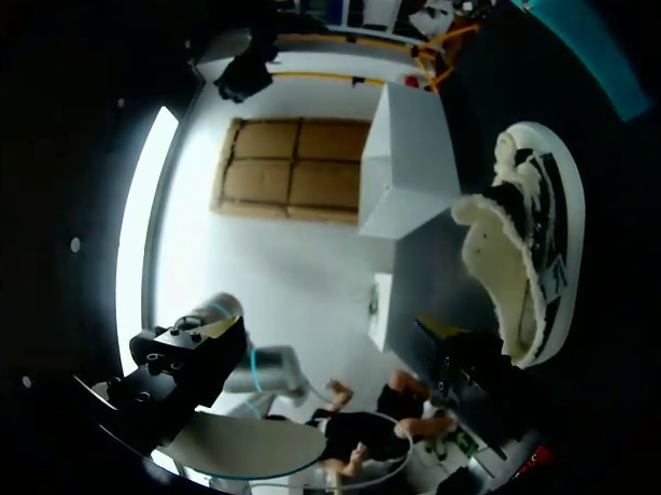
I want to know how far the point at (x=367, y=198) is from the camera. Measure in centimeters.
About 74 centimeters from the camera.
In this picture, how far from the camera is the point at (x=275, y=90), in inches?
Its depth is about 68 inches.
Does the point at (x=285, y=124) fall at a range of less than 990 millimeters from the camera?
no
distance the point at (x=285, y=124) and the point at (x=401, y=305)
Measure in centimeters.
Roughly 155 centimeters.
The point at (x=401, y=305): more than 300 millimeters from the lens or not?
yes
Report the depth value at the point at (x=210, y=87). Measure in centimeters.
The camera is 178 centimeters from the point at (x=210, y=87).
